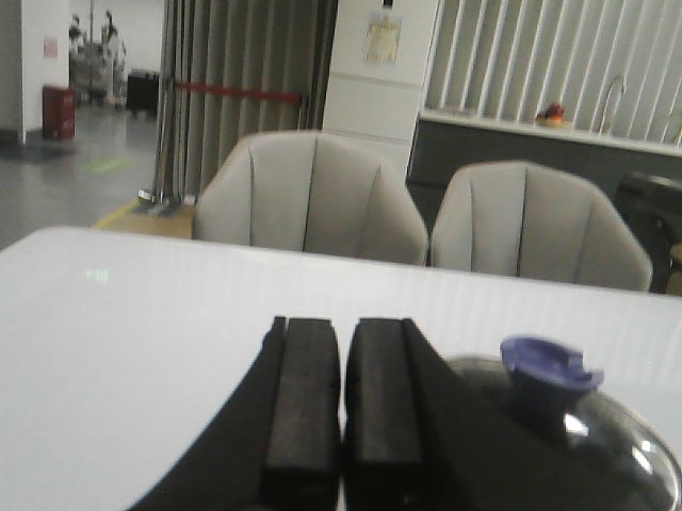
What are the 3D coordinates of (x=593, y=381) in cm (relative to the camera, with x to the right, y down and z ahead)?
(14.5, 8.7, 30.5)

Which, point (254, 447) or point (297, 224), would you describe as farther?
point (297, 224)

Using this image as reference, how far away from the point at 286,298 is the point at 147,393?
10.32 inches

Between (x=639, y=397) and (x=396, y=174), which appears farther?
(x=396, y=174)

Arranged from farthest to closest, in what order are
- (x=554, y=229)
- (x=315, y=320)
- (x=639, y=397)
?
(x=554, y=229) > (x=639, y=397) > (x=315, y=320)

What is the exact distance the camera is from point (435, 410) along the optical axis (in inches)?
3.18

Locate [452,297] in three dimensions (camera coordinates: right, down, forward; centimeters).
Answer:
(16.7, 10.0, 79.3)

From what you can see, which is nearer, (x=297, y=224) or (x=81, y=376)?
(x=81, y=376)

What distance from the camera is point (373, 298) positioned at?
744 mm

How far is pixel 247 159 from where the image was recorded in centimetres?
111.0

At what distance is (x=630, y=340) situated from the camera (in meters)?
0.73

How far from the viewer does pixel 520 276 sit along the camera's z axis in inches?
48.20

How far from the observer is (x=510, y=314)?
2.497ft

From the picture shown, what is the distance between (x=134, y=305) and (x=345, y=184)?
62.7cm

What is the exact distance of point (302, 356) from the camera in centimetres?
9.8

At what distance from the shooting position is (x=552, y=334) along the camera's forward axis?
71.4cm

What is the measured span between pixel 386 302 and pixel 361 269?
0.13 metres

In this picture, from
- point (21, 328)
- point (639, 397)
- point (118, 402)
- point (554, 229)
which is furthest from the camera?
point (554, 229)

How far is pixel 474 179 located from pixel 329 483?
1175mm

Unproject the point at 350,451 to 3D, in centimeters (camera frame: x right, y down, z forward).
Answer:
(0.1, 3.4, 8.2)

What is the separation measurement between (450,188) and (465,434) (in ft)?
3.77

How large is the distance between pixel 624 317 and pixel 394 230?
1.498ft

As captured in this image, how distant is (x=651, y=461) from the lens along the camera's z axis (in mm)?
309
